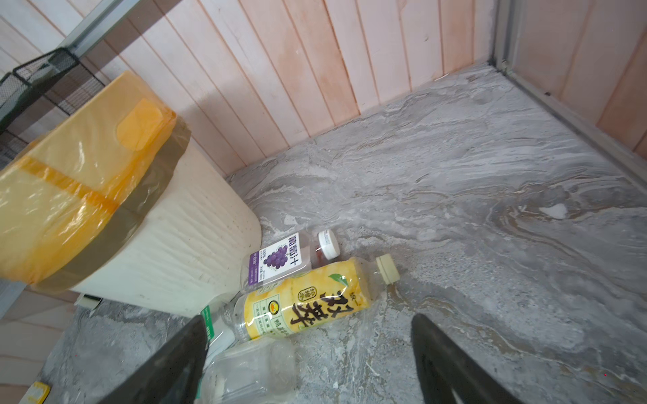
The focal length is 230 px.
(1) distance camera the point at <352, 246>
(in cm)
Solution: 34.1 centimetres.
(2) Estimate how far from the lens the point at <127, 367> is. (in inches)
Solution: 16.3 inches.
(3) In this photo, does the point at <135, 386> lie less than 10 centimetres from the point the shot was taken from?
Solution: Yes.
